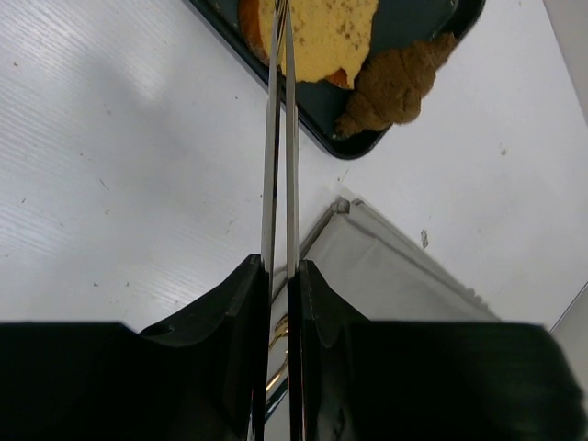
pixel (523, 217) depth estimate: 585 millimeters
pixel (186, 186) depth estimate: 320 millimeters
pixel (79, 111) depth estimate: 264 millimeters
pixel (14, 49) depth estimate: 235 millimeters
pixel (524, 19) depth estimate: 430 millimeters
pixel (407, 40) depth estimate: 367 millimeters
